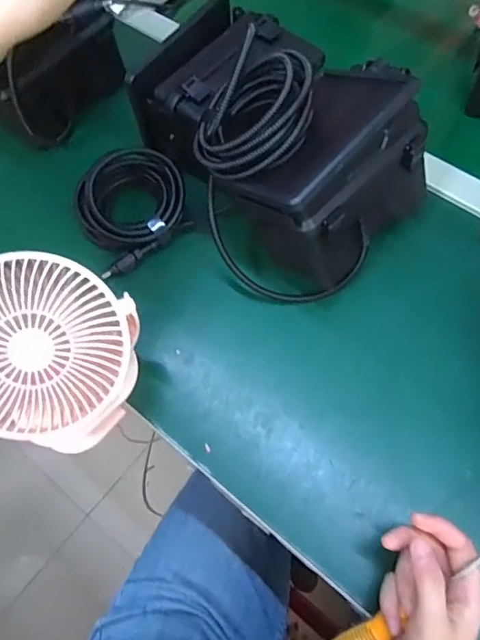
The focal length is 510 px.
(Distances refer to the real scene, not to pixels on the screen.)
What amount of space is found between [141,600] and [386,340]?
39.0cm

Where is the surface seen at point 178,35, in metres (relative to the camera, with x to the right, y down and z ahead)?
(-0.067, -0.307, 0.549)

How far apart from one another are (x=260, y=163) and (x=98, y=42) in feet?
1.02

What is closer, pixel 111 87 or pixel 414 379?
pixel 414 379

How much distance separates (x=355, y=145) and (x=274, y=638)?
53.0 centimetres

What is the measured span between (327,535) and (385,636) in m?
0.09

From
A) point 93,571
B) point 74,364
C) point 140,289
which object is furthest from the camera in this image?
point 93,571

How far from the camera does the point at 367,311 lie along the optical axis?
0.52 metres

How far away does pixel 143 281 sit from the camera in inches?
21.81

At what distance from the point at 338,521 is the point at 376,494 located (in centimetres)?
4.1

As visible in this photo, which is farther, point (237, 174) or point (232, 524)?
point (232, 524)

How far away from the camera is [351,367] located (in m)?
0.51

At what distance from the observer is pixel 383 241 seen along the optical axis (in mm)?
548

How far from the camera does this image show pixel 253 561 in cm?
59.9

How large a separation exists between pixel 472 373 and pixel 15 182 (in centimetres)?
55.3

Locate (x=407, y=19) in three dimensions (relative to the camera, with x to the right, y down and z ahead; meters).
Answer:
(0.297, -0.531, 0.899)

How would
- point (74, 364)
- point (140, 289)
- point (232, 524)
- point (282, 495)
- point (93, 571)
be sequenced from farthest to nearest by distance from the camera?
point (93, 571) > point (232, 524) > point (140, 289) > point (282, 495) > point (74, 364)

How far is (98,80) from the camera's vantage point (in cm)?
62.8

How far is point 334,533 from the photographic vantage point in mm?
443

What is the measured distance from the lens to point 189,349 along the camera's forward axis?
522 millimetres

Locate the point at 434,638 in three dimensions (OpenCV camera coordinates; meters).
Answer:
(0.132, 0.215, 0.344)

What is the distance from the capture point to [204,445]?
477mm

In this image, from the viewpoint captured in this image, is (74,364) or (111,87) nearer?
(74,364)
